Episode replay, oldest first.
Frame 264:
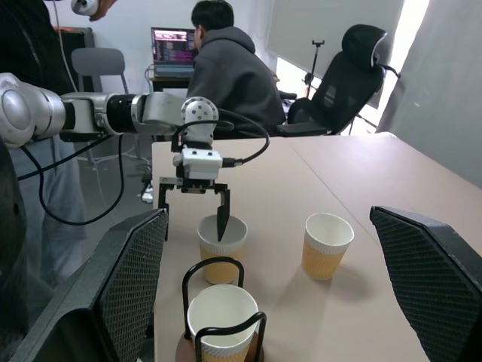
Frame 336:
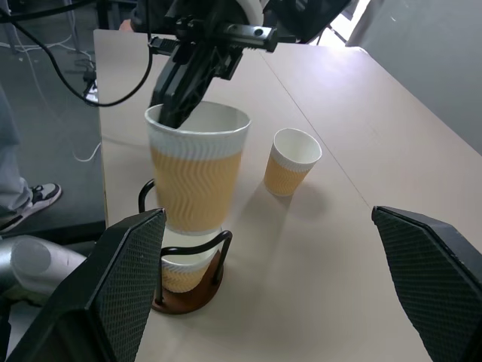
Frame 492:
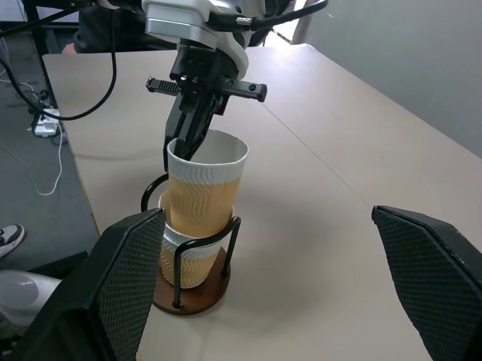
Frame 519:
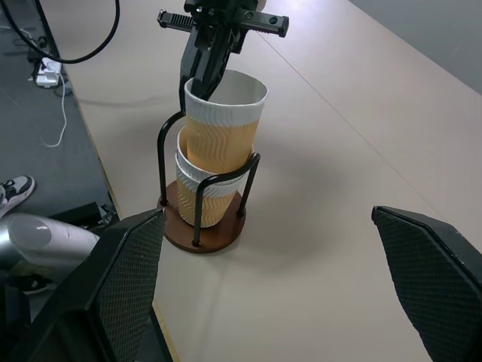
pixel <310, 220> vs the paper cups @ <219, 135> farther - Pixel <310, 220>.
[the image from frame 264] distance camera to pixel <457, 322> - 6.6 centimetres.
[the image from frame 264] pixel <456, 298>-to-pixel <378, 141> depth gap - 90.4 centimetres.
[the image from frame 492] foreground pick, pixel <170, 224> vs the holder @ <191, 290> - Pixel <170, 224>.
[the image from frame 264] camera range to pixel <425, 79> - 97.2 centimetres.
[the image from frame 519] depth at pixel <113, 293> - 6.4 centimetres.
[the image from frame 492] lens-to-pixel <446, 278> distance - 6.7 centimetres.
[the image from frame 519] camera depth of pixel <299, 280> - 33.1 centimetres.
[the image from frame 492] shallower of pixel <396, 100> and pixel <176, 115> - Pixel <176, 115>.
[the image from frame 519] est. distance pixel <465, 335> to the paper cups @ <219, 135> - 19.1 centimetres.
